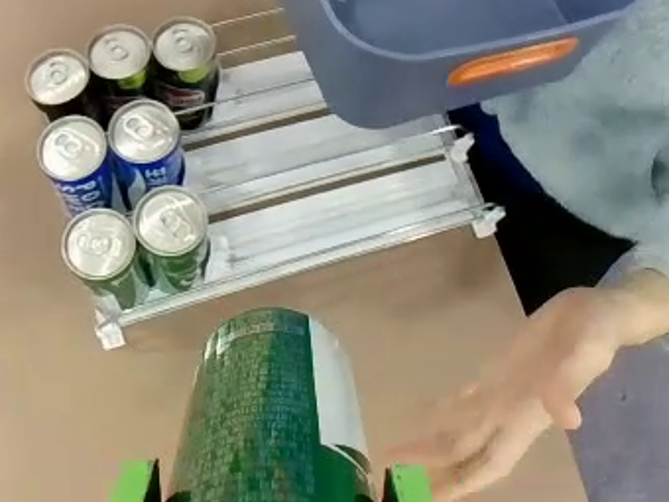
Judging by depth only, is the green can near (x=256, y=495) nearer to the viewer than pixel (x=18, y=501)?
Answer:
Yes
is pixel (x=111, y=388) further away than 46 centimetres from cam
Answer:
Yes
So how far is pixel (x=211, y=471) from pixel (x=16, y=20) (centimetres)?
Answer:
Around 67.6 centimetres.
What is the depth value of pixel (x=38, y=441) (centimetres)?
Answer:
The depth is 55.5 centimetres.
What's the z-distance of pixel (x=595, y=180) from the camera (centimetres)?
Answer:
Somewhere near 63.1 centimetres.
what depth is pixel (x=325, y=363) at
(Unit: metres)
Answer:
It's about 0.178 metres away.
